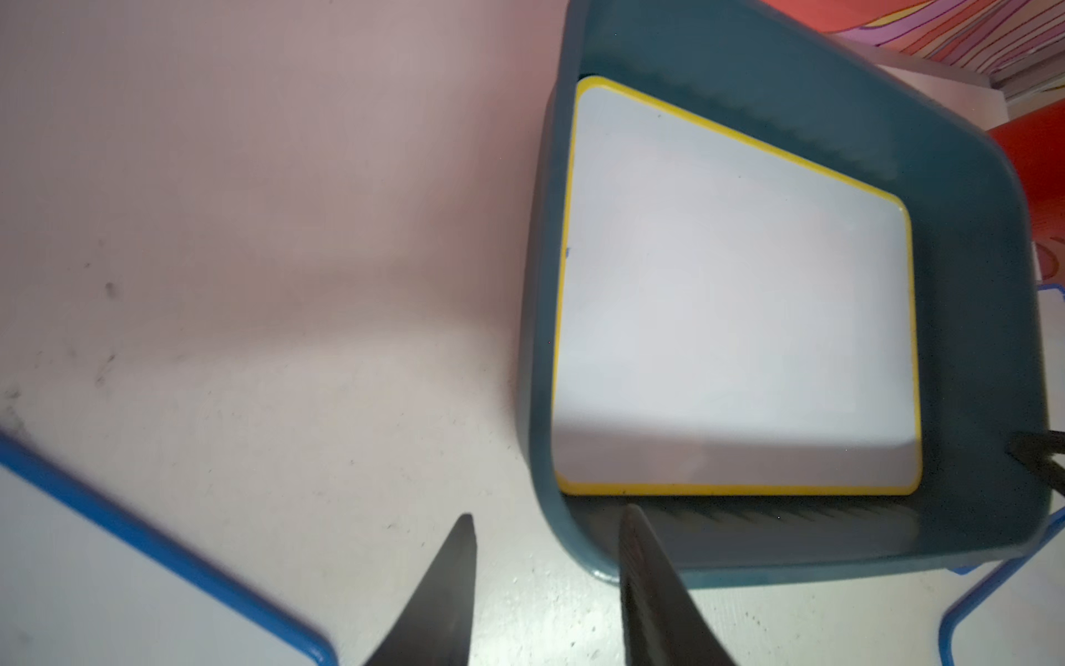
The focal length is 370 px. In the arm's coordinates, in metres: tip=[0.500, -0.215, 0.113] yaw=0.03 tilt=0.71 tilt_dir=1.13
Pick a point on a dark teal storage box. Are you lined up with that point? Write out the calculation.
Dark teal storage box: pixel (726, 59)
Spot straight below the gripper: (464, 467)
Error right in the picture ≈ 0.130 m
Error up in the picture ≈ 0.204 m
Picture right, in the arm's axes = (cos(yaw), sin(yaw)) = (cos(0.03), sin(0.03)) = (1.000, 0.030)
Picture up, in the arm's axes = (-sin(yaw), cos(yaw)) = (-0.030, 1.000)
Move = error right × picture right + error up × picture up = 0.130 × (1.000, 0.030) + 0.204 × (-0.030, 1.000) = (0.124, 0.208) m
Goal = tip + move = (0.500, -0.215) + (0.124, 0.208) = (0.624, -0.007) m
Distance to move = √(0.124² + 0.208²) = 0.242 m
Lined up (within 0.02 m)? 0.242 ≥ 0.02, so no
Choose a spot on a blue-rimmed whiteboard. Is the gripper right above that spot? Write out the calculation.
Blue-rimmed whiteboard: pixel (108, 598)
Spot straight below the gripper: (464, 467)
Error right in the picture ≈ -0.129 m
Error up in the picture ≈ -0.034 m
Picture right, in the arm's axes = (cos(yaw), sin(yaw)) = (cos(0.03), sin(0.03)) = (1.000, 0.030)
Picture up, in the arm's axes = (-sin(yaw), cos(yaw)) = (-0.030, 1.000)
Move = error right × picture right + error up × picture up = -0.129 × (1.000, 0.030) + (-0.034) × (-0.030, 1.000) = (-0.128, -0.038) m
Goal = tip + move = (0.500, -0.215) + (-0.128, -0.038) = (0.372, -0.253) m
Distance to move = √((-0.128)² + (-0.038)²) = 0.134 m
Lined up (within 0.02 m)? 0.134 ≥ 0.02, so no
